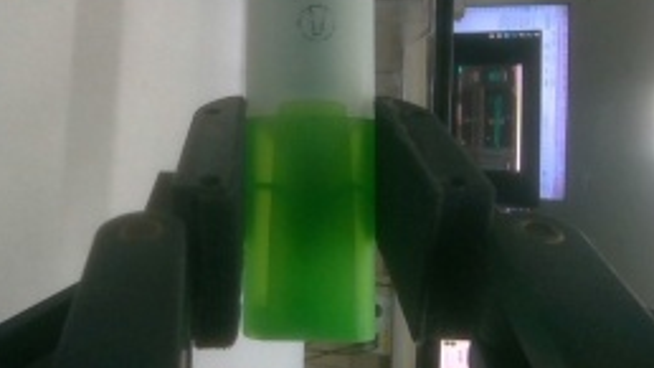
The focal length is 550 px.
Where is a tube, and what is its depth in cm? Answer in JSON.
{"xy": [307, 275], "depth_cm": 7.9}
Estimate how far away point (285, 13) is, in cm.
8.4
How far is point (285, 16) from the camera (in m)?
0.084
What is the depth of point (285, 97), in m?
0.083
